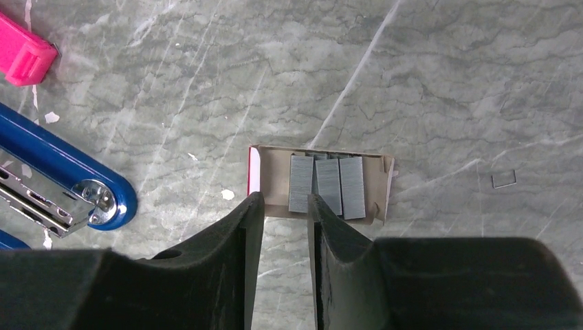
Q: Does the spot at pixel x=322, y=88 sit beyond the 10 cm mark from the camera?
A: Yes
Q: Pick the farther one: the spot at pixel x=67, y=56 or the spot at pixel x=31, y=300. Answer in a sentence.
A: Comparing how far the spot at pixel x=67, y=56 and the spot at pixel x=31, y=300 are from the camera, the farther is the spot at pixel x=67, y=56.
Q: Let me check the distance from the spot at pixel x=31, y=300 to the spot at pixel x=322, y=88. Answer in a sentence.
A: As the crow flies, the spot at pixel x=31, y=300 to the spot at pixel x=322, y=88 is 14.7 cm.
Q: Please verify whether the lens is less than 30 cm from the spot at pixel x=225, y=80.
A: Yes
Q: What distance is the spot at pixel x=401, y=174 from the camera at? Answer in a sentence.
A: The camera sees the spot at pixel x=401, y=174 at a depth of 16.9 cm.
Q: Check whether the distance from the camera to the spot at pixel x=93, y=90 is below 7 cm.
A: No
